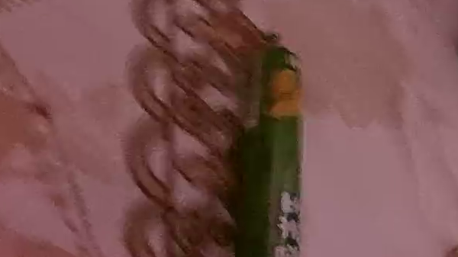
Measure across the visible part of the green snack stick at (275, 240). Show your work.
Physical span ≈ 1.7 cm
Edges: (235, 239), (299, 241)
Span in pixels = √((299 - 235)² + (241 - 239)²) = 64 px
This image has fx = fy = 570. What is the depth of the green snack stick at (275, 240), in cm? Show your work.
Depth = focal length × physical span / span in pixels = 570 × 1.7 / 64 = 15.1 cm
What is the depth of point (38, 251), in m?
0.138
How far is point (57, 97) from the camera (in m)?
0.154
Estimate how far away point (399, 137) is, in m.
0.214
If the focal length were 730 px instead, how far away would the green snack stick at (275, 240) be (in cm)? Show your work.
Depth = focal length × physical span / span in pixels = 730 × 1.7 / 64 = 19.4 cm
